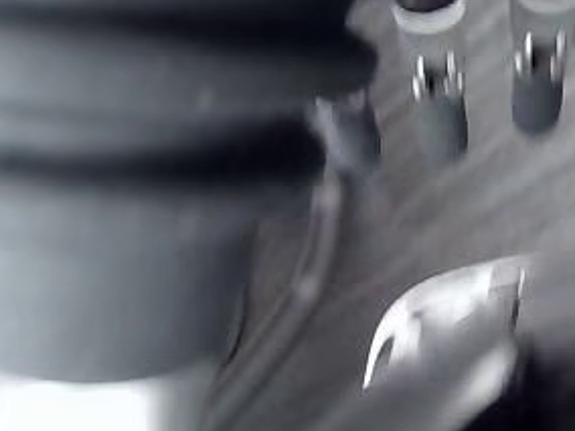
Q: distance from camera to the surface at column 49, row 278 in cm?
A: around 9.3 centimetres
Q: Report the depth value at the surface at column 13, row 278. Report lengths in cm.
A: around 9.4 centimetres
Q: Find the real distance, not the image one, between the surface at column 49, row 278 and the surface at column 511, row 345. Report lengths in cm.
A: around 11.4 centimetres
